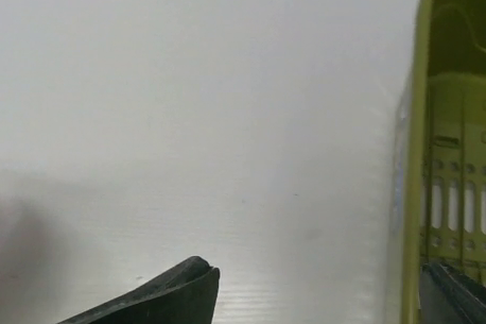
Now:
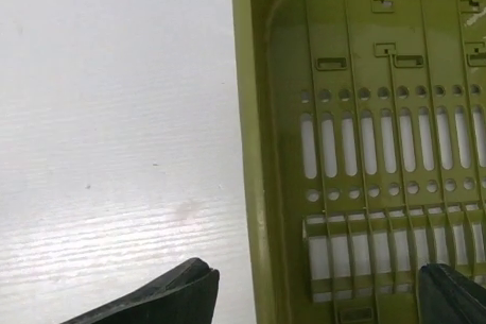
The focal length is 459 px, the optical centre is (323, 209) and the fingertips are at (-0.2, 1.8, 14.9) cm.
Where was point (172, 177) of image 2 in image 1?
[306, 208]
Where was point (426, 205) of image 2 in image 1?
out of view
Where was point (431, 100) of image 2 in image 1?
out of view
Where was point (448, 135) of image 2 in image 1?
out of view
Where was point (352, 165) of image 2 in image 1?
[454, 221]
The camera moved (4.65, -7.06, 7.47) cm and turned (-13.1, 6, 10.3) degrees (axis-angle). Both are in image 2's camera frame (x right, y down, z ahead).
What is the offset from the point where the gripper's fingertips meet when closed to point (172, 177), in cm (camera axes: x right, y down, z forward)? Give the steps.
In image 1: (306, 208)
Lens distortion: small
Without the rotation = (306, 208) rotated by (13.1, -6, -10.3) degrees = (247, 109)
Shift in x = 247 - 172 = 75 px
Pixels from centre = 247 - 323 = -76 px
Depth = (focal length · move right - pixels from centre · move ahead) / shift = (459 · 4.65 - (-76) · 7.47) / 75 = (2134.35 - (-567.72)) / 75 = 2702.07 / 75 = 36.0 cm
Right of the camera = (x - centre x) · depth / focal length = (172 - 323) · 36.0 / 459 = -11.8 cm
Down from the camera = (y - centre y) · depth / focal length = (177 - 209) · 36.0 / 459 = -2.5 cm
From the fingertips = (right, down, depth) - fingertips = (-11.8, -2.5, 36.0) - (-0.2, 1.8, 14.9) = (-11.6, -4.3, 21.1) cm
Would closing now pinch that exact spot? no
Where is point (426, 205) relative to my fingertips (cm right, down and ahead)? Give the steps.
In image 1: out of view, so can't triangulate
Depth ≈ 36.1 cm
Right of the camera = (x - centre x) · depth / focal length = (426 - 323) · 36.1 / 459 = 8.1 cm
Down from the camera = (y - centre y) · depth / focal length = (205 - 209) · 36.1 / 459 = -0.3 cm
From the fingertips = (right, down, depth) - fingertips = (8.1, -0.3, 36.1) - (-0.2, 1.8, 14.9) = (8.3, -2.1, 21.2) cm
Would closing now pinch that exact spot? no
